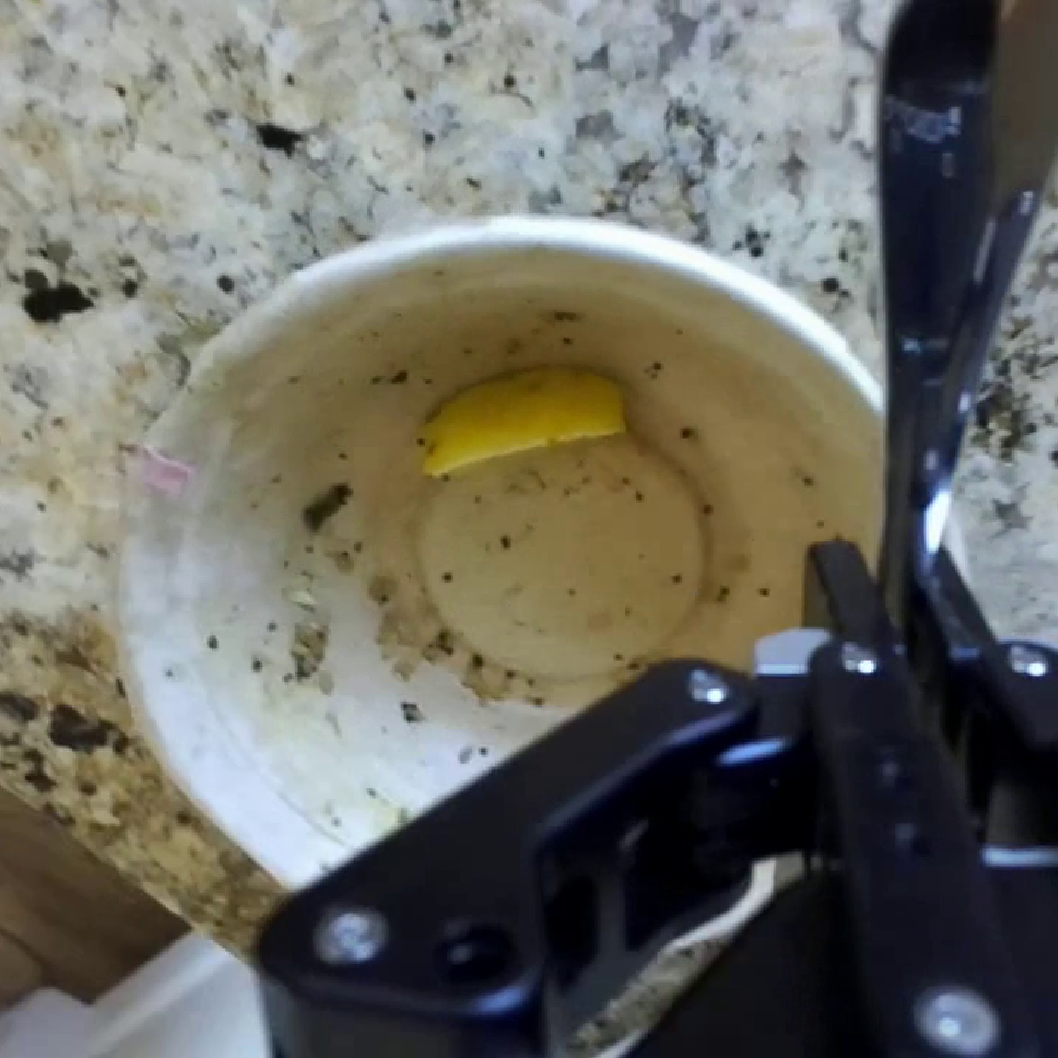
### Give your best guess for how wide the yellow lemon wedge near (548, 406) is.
Probably around 2.1 cm.

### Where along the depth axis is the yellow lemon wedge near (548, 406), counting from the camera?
Roughly 28.3 cm.

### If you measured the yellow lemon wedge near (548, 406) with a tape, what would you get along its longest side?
It measures roughly 5.5 cm.

